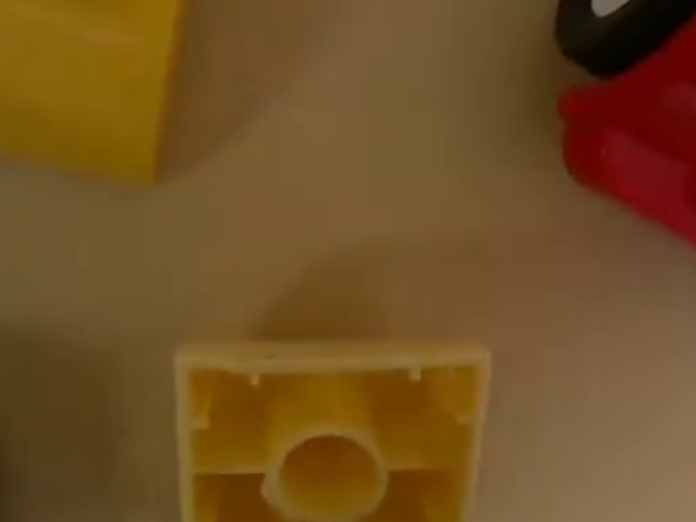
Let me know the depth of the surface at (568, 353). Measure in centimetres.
10.3 centimetres.

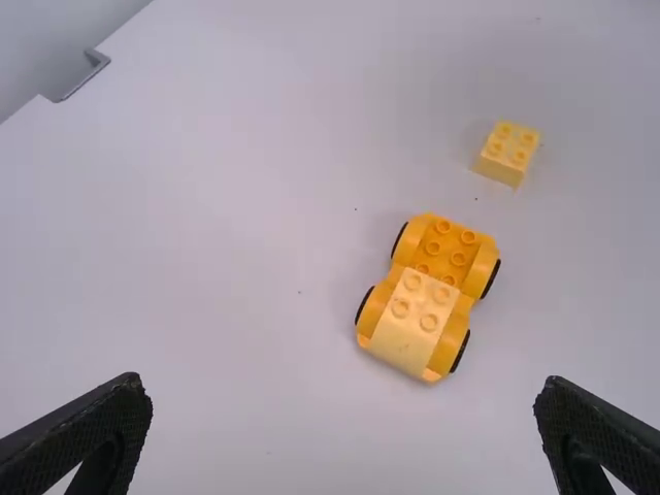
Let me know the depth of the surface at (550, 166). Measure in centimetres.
28.7 centimetres.

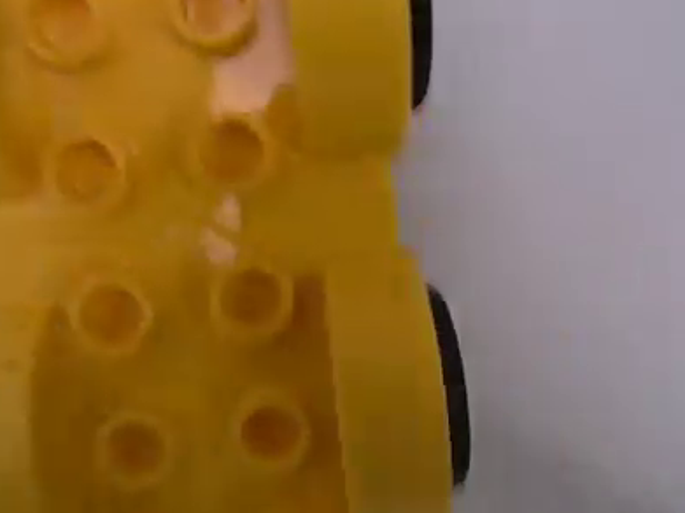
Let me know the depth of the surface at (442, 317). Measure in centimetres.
7.8 centimetres.

